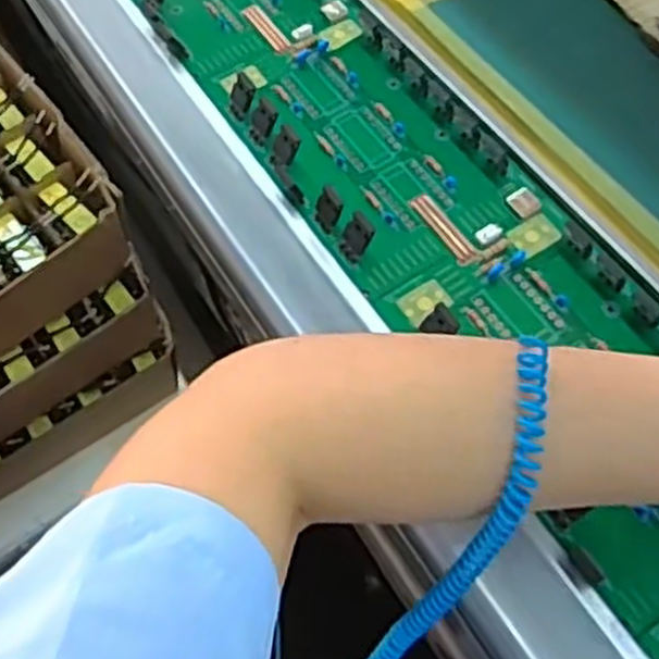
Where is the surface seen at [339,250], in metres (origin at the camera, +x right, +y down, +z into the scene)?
(0.005, -0.044, 0.462)

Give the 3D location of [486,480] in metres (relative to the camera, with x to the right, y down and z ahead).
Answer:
(0.051, 0.047, 0.307)

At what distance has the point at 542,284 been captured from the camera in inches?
18.07

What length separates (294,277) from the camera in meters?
0.449

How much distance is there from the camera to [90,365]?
0.598 m

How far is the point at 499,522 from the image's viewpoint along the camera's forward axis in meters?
0.315

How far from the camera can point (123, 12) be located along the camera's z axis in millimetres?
519

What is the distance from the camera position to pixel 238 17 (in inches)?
21.11

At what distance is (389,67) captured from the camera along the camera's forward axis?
0.524 meters

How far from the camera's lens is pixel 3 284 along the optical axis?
1.560 feet

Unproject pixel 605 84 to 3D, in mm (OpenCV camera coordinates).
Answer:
(164, -148, 513)

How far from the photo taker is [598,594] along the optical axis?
0.396 meters

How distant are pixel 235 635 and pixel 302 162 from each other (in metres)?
0.298
